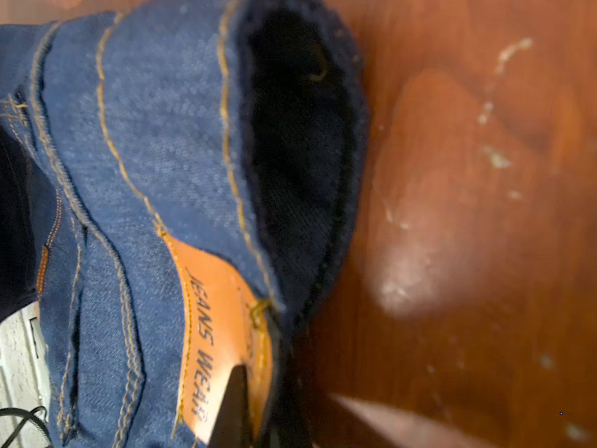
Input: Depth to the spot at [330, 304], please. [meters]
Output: 0.080 m
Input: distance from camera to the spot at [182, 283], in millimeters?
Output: 95 mm
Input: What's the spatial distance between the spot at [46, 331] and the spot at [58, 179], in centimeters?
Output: 11.3 cm
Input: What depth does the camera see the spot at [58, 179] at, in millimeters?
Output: 113 mm
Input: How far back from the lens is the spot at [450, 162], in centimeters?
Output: 5.5 cm
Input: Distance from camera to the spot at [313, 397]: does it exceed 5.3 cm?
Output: yes
